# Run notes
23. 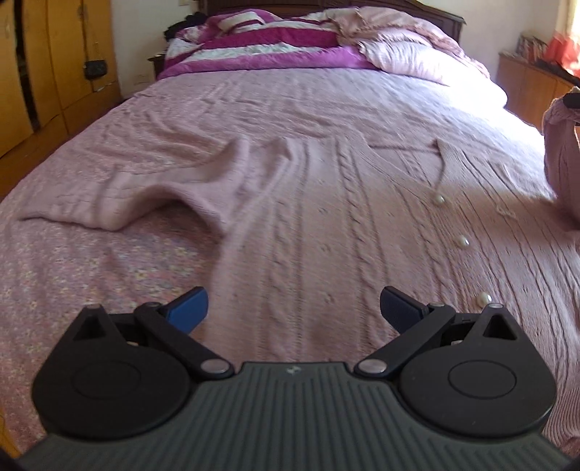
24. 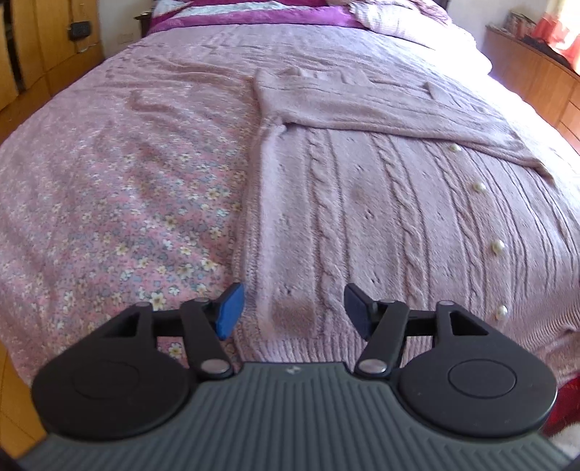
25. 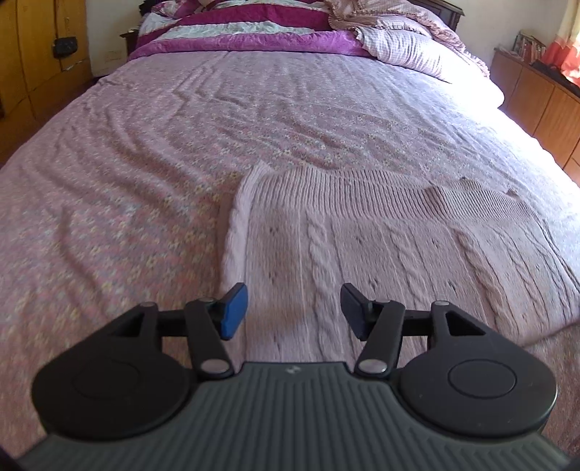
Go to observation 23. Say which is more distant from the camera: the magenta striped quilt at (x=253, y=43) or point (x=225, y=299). the magenta striped quilt at (x=253, y=43)
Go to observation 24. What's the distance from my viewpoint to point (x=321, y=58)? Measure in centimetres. 51.1 cm
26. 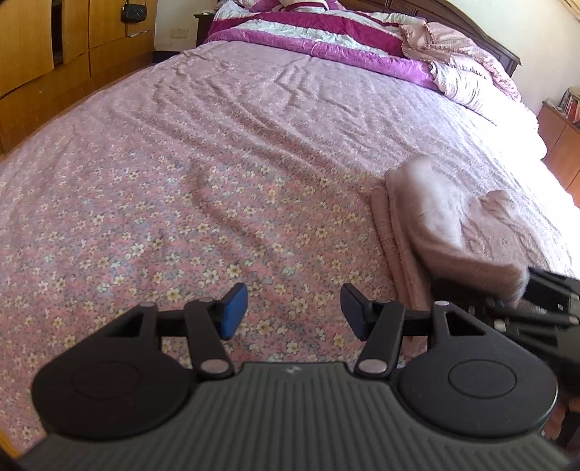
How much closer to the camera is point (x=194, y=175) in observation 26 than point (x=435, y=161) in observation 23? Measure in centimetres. 9.7 cm
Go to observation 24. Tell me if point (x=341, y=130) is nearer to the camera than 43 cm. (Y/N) Y
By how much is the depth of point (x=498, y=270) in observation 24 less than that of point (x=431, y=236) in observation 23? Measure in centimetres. 6.6 cm
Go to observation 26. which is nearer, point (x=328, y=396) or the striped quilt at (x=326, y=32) point (x=328, y=396)
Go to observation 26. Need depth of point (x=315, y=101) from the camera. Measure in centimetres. 52.8 cm
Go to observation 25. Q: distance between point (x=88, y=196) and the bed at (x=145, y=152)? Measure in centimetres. 10.4 cm
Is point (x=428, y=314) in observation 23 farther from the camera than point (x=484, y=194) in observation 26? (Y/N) N
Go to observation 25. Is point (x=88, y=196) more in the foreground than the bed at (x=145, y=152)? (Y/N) Y
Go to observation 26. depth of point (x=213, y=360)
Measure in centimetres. 6.0 cm
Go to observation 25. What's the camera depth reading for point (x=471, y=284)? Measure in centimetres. 21.4 cm
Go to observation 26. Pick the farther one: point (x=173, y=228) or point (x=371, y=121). point (x=371, y=121)
